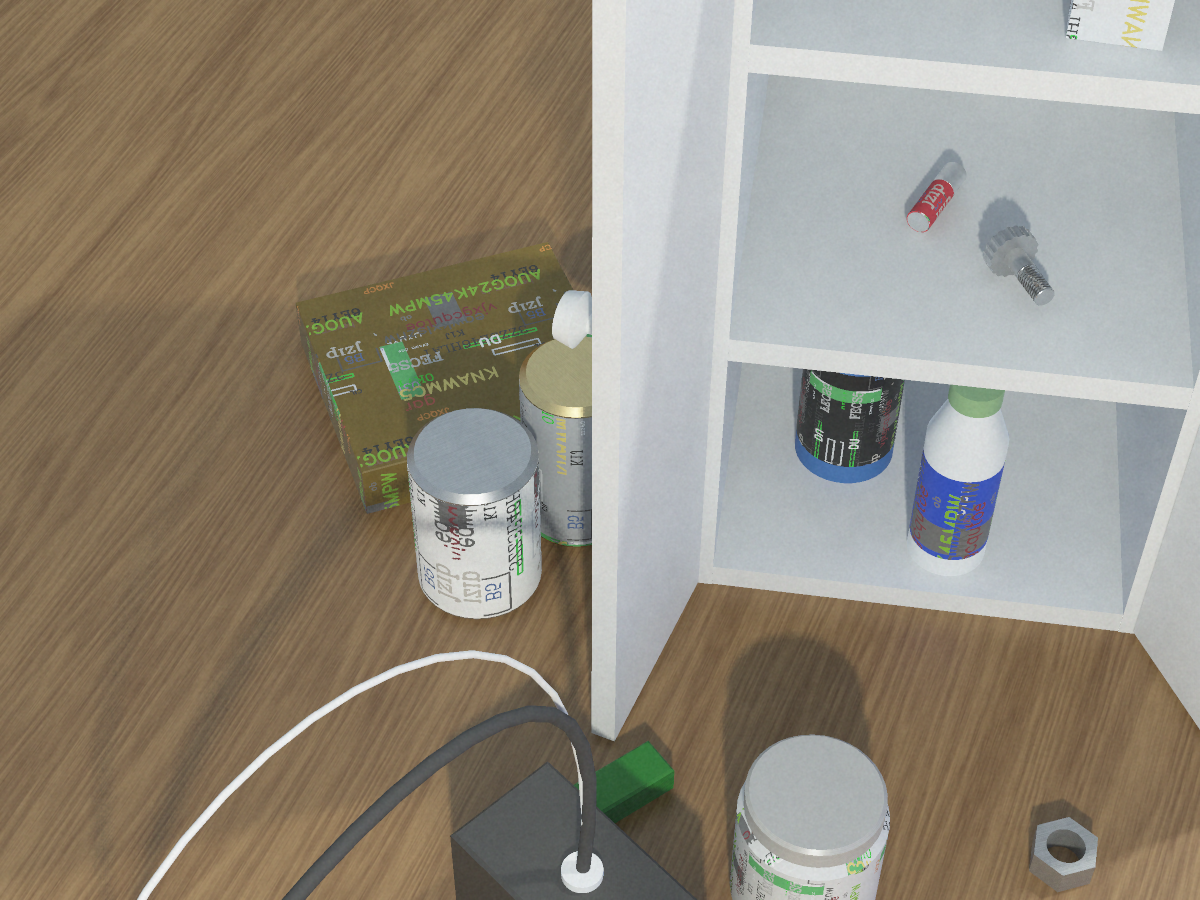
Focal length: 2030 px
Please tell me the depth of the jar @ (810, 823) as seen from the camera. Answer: 99.1 cm
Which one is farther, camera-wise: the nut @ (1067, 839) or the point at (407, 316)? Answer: the point at (407, 316)
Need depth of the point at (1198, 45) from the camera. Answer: 92.8 cm
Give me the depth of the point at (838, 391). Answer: 119.3 cm
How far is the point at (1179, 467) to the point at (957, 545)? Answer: 14.6 cm
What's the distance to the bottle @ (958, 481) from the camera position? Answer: 113.9 cm
